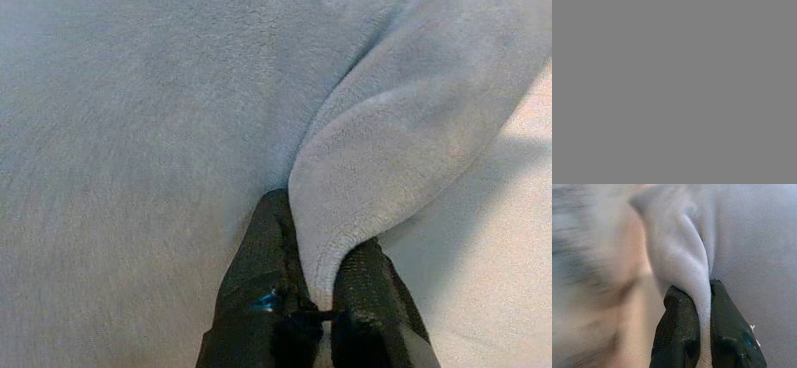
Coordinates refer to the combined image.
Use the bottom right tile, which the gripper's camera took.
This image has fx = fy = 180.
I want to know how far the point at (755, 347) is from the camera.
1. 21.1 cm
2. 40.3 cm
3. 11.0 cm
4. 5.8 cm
4
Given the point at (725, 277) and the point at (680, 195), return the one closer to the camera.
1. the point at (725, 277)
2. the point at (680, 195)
1
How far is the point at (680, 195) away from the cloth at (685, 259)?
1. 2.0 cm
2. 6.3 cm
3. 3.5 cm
2
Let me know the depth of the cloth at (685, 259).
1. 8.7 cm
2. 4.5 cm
1
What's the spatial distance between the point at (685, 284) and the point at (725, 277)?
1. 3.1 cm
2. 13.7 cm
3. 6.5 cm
1
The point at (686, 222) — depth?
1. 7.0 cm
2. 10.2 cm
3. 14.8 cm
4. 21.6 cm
2
